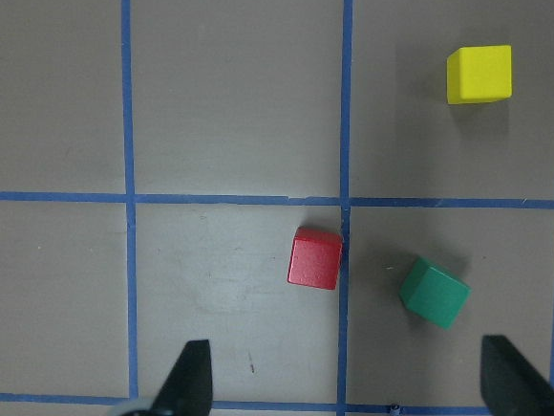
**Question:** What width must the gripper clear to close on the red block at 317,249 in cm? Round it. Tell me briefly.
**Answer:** Around 5 centimetres across.

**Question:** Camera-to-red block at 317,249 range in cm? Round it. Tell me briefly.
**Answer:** The red block at 317,249 sits about 44 centimetres away.

